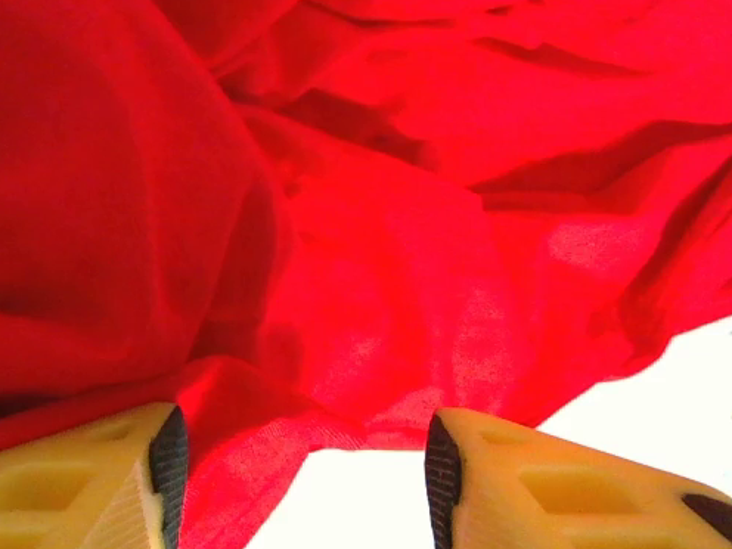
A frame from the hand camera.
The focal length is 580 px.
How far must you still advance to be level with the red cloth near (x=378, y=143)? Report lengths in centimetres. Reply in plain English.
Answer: Approx. 8.0 cm.
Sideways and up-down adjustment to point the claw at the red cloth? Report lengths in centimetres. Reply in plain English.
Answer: Adjust 1.9 cm to the right and 2.2 cm up.
